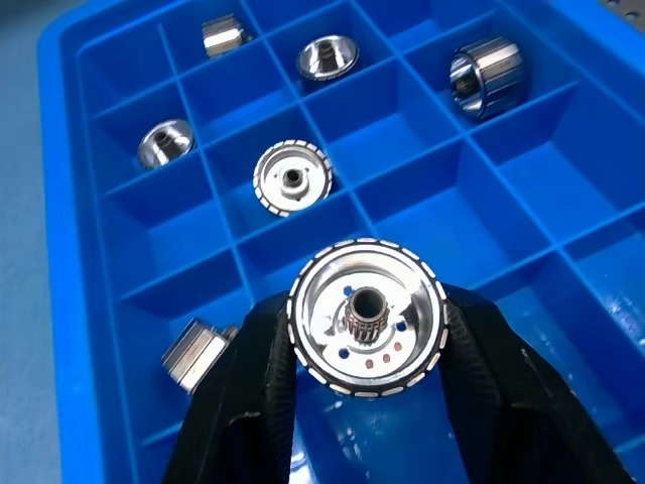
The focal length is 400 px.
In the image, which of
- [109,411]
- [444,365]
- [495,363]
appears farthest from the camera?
[109,411]

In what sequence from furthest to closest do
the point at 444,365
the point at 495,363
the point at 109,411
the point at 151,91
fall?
the point at 151,91, the point at 109,411, the point at 444,365, the point at 495,363

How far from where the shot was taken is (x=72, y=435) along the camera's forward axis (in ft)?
0.358

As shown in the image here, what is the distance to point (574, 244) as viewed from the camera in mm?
133

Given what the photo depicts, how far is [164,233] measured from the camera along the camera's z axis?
0.661 feet

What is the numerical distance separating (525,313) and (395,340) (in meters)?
0.083

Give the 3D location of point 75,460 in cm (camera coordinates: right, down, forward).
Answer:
(-6.6, 5.8, 10.6)

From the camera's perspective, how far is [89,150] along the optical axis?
0.584 ft

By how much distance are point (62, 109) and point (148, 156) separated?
0.136 feet

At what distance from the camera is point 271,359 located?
76mm

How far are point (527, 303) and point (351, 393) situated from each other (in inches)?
3.78

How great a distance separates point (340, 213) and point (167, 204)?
3.49 inches

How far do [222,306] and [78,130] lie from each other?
0.103m

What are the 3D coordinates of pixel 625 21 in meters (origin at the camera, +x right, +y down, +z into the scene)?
(0.105, -0.078, 0.137)

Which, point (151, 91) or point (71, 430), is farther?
point (151, 91)

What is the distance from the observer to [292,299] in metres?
0.098

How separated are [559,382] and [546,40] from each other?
0.146m

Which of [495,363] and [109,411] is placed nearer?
[495,363]

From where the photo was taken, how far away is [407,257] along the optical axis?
0.322ft

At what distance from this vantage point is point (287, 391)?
0.284ft

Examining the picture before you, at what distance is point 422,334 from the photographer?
0.090m

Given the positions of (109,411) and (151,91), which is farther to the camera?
(151,91)

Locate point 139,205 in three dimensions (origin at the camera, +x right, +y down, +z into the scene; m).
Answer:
(-0.086, -0.019, 0.187)
